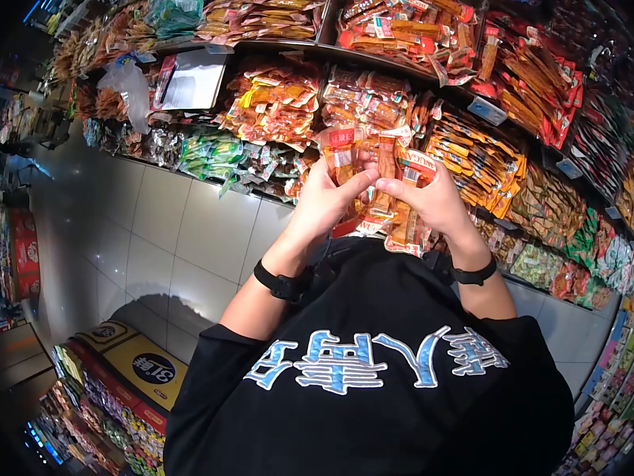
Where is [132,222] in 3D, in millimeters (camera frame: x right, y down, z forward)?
(-1587, -133, 1657)

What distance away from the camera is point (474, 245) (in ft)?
0.86

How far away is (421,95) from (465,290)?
47.0 centimetres

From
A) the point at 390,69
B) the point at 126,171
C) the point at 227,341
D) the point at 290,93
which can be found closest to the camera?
the point at 227,341

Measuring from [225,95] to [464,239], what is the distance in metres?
0.71

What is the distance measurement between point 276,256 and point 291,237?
3.3 cm

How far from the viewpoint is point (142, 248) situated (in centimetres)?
164.3

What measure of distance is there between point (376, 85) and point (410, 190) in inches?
15.26

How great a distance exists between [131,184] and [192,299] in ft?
3.68

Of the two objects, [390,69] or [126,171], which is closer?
[390,69]

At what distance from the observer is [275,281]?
306 mm

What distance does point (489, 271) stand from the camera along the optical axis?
278 millimetres

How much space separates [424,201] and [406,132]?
0.283 ft

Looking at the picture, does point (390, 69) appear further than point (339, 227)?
Yes

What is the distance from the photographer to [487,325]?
0.925 ft

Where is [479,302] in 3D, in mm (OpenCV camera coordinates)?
(245, 98, 303)

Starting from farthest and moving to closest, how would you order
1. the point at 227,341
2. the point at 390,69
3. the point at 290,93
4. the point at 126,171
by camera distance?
1. the point at 126,171
2. the point at 290,93
3. the point at 390,69
4. the point at 227,341

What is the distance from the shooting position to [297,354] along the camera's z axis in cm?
22.9

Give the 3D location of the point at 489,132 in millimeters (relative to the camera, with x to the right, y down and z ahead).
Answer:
(420, -258, 444)

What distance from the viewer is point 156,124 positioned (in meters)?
0.89

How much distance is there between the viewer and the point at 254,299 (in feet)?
1.03

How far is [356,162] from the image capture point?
299mm
